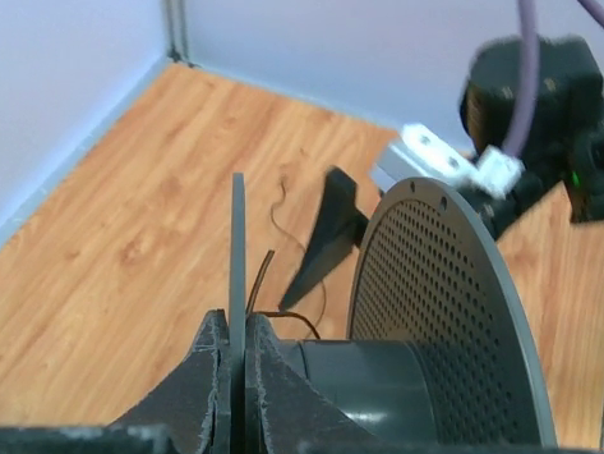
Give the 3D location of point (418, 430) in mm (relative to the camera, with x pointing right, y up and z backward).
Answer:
(34, -59, -162)

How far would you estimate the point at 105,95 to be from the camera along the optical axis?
809 millimetres

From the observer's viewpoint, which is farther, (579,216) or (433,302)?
(579,216)

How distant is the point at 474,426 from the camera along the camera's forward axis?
0.457 ft

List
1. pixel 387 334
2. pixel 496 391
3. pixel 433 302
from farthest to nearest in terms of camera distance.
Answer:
pixel 387 334 → pixel 433 302 → pixel 496 391

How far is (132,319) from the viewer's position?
1.997ft

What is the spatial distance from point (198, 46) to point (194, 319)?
537mm

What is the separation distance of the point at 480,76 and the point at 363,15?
52.0cm

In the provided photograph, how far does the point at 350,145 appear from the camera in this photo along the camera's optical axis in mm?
821

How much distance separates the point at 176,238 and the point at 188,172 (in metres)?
0.118

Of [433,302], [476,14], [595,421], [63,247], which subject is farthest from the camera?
[476,14]

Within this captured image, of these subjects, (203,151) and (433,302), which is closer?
(433,302)

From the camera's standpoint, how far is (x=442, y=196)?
0.171m

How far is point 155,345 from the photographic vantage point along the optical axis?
59.2 centimetres

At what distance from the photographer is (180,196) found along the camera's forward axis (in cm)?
73.2

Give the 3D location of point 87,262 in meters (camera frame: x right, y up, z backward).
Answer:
(-0.262, -0.043, -0.650)

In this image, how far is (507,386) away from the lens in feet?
0.415

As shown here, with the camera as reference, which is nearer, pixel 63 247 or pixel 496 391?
pixel 496 391

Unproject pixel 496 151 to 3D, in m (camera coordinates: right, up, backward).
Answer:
(0.114, 0.044, -0.343)

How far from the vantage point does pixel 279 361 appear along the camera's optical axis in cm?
10.5

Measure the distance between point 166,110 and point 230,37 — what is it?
179mm

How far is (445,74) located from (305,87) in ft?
0.737

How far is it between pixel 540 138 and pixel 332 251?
0.478 feet
